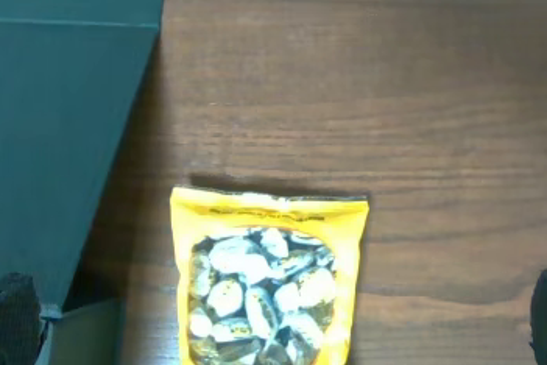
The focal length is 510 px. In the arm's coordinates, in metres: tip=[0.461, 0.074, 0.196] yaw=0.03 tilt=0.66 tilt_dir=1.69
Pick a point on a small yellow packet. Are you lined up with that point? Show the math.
Small yellow packet: at (267, 247)
Going straight down, the gripper lands at: (302, 269)
Error right in the picture ≈ -0.020 m
Error up in the picture ≈ 0.012 m
Picture right, in the arm's axes = (cos(yaw), sin(yaw)) = (cos(0.03), sin(0.03)) = (1.000, 0.030)
Picture up, in the arm's axes = (-sin(yaw), cos(yaw)) = (-0.030, 1.000)
Move = error right * picture right + error up * picture up = -0.020 * (1.000, 0.030) + 0.012 * (-0.030, 1.000) = (-0.020, 0.011) m
Target = tip + move = (0.461, 0.074) + (-0.020, 0.011) = (0.441, 0.085) m
Distance to move = sqrt((-0.020)^2 + 0.011^2) = 0.023 m
Lined up (within 0.02 m)? 0.023 >= 0.02, so no
